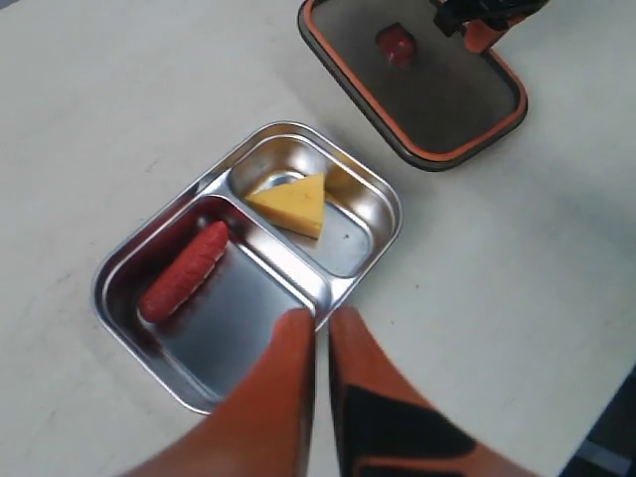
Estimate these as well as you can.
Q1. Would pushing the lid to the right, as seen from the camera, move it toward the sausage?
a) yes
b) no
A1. b

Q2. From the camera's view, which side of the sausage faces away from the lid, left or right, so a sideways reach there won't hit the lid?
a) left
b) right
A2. a

